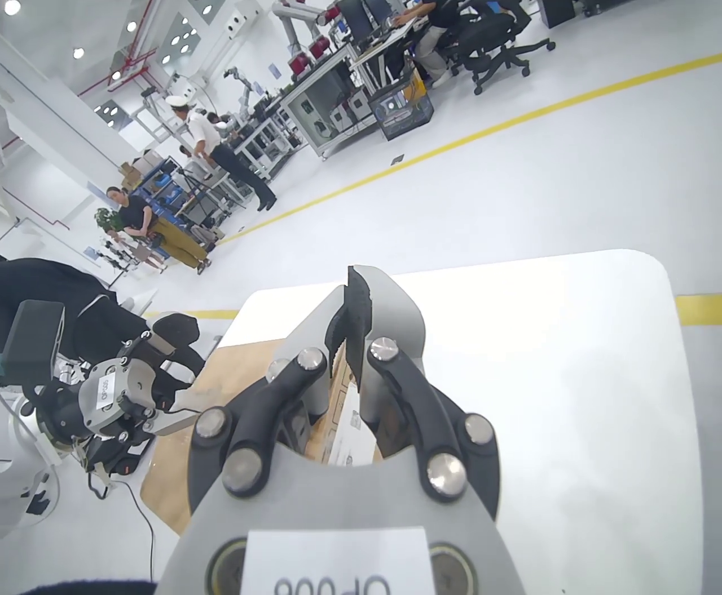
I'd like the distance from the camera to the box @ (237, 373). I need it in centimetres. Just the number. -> 39.8
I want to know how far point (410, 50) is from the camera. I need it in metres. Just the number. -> 2.691
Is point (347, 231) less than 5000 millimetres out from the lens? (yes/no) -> Yes
